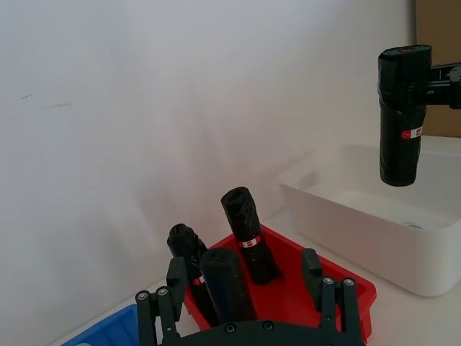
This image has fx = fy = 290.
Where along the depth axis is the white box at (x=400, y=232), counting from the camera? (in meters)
0.327 m.
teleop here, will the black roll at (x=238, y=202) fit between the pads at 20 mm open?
No.
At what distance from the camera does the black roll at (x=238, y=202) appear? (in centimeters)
39.2 cm.
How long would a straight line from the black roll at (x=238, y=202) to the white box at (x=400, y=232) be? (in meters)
0.201 m.
